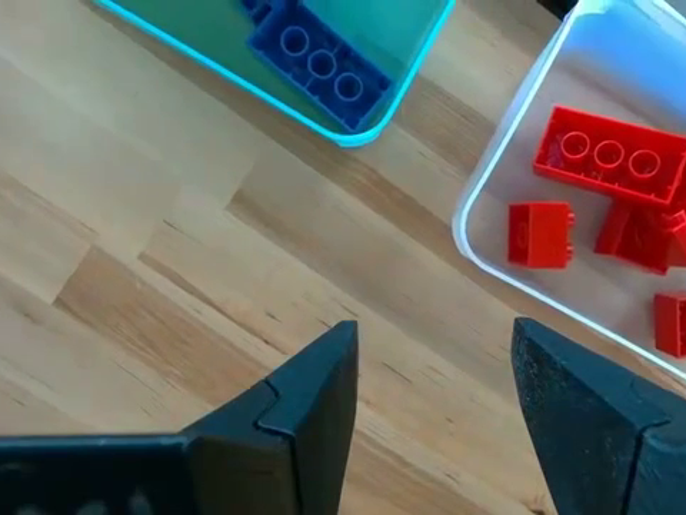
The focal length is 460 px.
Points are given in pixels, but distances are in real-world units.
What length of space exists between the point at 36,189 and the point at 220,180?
0.092m

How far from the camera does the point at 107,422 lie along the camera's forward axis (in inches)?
10.24

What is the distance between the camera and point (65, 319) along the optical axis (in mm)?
257

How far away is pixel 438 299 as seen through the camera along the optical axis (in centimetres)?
25.1

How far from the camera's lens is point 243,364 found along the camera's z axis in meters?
0.256

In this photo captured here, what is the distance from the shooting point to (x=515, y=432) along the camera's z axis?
25.4 centimetres

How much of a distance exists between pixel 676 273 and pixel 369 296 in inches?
7.04

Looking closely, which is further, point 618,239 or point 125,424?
point 125,424

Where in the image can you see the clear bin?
[502,159]

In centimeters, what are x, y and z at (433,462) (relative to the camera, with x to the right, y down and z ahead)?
(5.2, 11.6, 25.7)

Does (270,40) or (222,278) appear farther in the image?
(222,278)

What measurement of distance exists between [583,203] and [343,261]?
0.138 m

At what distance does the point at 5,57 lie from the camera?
250mm

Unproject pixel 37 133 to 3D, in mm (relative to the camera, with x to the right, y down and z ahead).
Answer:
(-153, -63, 252)

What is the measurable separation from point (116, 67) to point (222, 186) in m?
0.079

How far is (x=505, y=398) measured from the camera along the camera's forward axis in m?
0.253

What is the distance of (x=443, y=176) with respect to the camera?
0.248m

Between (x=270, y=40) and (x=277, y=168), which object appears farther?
(x=277, y=168)
